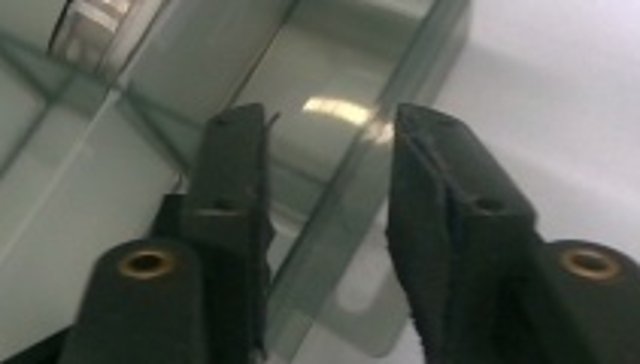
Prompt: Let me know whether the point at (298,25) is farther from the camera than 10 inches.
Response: nope

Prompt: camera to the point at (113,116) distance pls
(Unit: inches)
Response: ~5.0 inches

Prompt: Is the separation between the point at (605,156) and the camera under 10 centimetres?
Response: nope

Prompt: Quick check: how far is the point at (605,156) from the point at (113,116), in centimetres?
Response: ~10.6 centimetres

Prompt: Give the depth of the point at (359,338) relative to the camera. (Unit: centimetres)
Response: ~14.3 centimetres

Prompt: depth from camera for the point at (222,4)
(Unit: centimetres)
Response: ~14.6 centimetres

